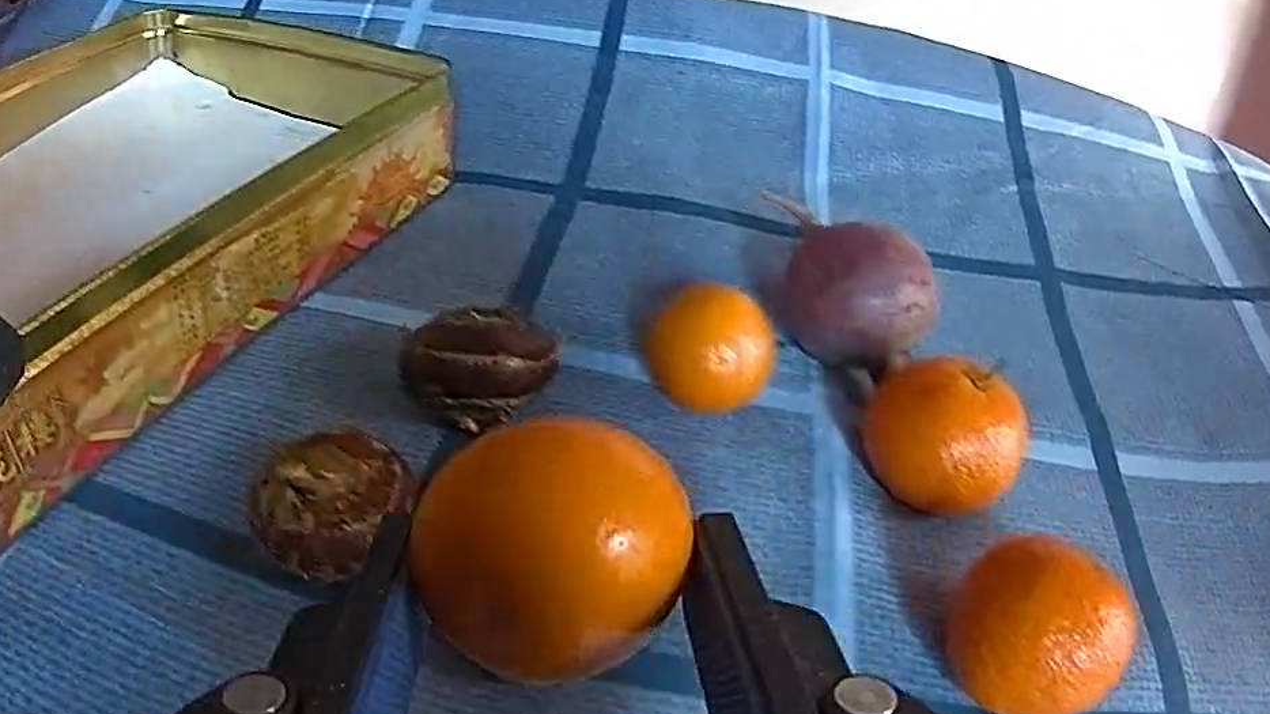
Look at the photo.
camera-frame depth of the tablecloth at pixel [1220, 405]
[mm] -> 244 mm
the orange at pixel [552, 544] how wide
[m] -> 0.036 m
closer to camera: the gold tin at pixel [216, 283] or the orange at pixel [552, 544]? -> the orange
